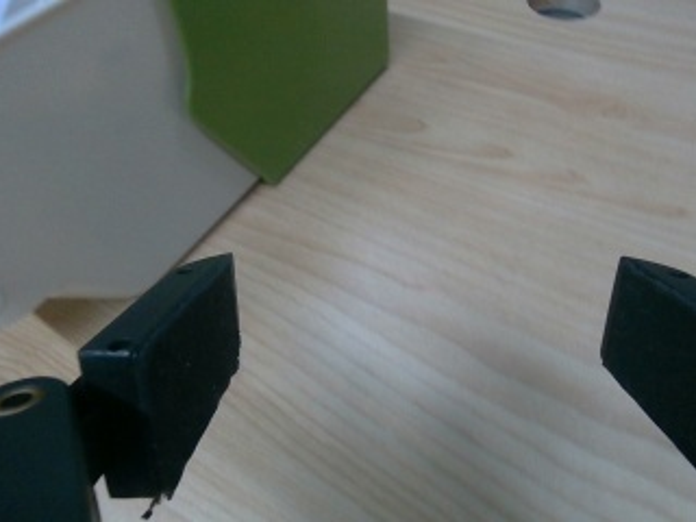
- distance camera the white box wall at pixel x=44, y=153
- 6 in.
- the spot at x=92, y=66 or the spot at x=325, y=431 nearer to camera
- The spot at x=92, y=66.
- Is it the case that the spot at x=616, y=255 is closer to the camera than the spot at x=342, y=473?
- No.
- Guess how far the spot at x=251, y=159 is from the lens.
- 9 in.
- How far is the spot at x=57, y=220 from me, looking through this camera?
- 6 in.
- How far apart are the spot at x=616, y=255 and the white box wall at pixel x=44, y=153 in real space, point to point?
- 8 in.
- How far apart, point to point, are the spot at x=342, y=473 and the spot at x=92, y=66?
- 6 in.
